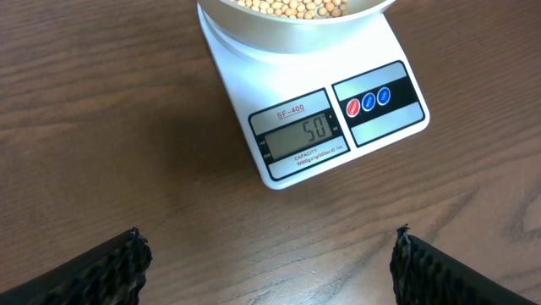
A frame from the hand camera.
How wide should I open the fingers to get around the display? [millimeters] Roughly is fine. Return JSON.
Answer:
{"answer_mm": 20}
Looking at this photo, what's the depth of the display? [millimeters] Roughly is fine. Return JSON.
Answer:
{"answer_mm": 217}
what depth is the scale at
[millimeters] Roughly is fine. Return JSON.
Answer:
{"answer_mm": 221}
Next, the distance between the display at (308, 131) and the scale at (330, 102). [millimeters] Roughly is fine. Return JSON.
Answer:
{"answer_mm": 30}
